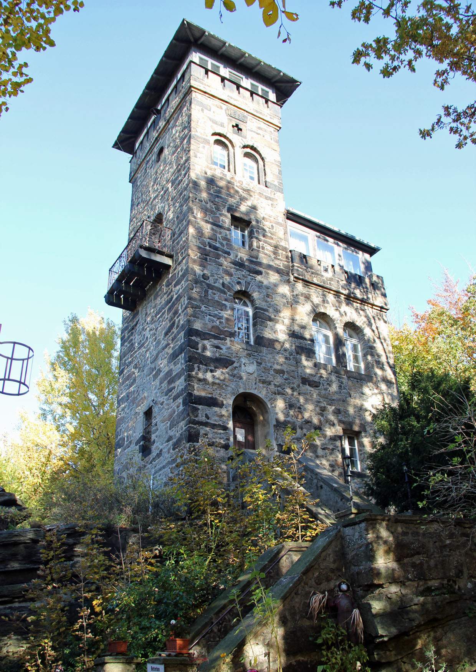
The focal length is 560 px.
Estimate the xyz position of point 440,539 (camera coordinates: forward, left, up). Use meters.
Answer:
(6.02, -2.18, -2.20)

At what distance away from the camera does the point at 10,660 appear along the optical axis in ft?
23.0

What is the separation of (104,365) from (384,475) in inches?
502

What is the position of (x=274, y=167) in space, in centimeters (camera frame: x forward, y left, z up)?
(1627, -106, 490)

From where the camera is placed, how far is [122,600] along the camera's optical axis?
689cm

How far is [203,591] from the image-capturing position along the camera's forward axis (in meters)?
6.80

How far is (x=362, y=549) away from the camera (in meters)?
5.60

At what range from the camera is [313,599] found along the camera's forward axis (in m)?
5.40

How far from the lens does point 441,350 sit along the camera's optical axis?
19.8 metres

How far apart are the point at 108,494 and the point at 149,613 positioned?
15.3 ft

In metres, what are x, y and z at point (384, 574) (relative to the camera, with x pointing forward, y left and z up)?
(5.49, -1.44, -2.34)

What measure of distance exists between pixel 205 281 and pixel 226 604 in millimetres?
7918

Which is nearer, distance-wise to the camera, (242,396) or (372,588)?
(372,588)

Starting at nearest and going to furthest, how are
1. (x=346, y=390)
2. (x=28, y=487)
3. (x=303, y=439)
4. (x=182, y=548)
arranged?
1. (x=182, y=548)
2. (x=303, y=439)
3. (x=346, y=390)
4. (x=28, y=487)

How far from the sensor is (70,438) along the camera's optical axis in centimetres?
1888

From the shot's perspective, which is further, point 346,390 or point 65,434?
point 65,434

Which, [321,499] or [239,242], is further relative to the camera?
[239,242]

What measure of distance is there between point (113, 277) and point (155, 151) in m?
4.45

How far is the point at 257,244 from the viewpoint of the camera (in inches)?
571

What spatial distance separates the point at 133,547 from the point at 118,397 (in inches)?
314

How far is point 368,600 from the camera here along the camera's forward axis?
17.7 feet

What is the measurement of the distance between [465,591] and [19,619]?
5.70 meters

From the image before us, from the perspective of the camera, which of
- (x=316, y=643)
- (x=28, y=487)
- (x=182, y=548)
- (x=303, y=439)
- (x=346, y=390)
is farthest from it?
(x=28, y=487)
